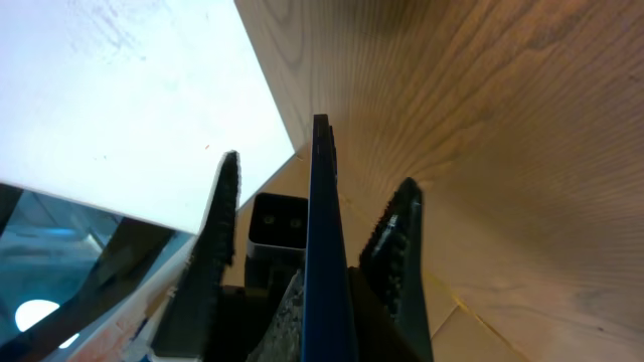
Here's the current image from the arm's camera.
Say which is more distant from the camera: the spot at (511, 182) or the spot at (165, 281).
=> The spot at (165, 281).
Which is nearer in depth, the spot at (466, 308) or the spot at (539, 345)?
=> The spot at (539, 345).
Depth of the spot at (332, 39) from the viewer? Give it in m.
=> ~0.321 m.
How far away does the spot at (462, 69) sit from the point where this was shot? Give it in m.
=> ~0.226 m.
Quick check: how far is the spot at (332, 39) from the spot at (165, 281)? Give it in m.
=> ~0.763 m.
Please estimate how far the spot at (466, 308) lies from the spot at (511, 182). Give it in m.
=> ~0.669 m.
